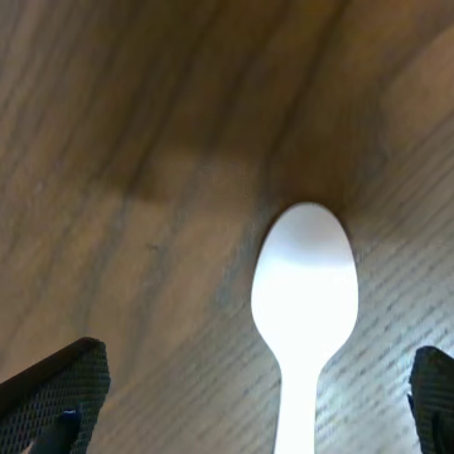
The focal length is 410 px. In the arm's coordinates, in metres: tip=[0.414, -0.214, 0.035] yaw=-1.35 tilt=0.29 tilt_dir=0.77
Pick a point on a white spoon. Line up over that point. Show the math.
White spoon: at (305, 278)
Spot straight below the gripper: (276, 305)
Error right in the picture ≈ 0.009 m
Error up in the picture ≈ 0.010 m
Picture right, in the arm's axes = (cos(yaw), sin(yaw)) = (cos(-1.35), sin(-1.35)) = (0.219, -0.976)
Picture up, in the arm's axes = (-sin(yaw), cos(yaw)) = (0.976, 0.219)
Move = error right × picture right + error up × picture up = 0.009 × (0.219, -0.976) + 0.010 × (0.976, 0.219) = (0.012, -0.007) m
Target = tip + move = (0.414, -0.214) + (0.012, -0.007) = (0.426, -0.221) m
Distance to move = √(0.012² + (-0.007)²) = 0.014 m
Lined up before moving (within 0.02 m)? 0.014 < 0.02, so yes
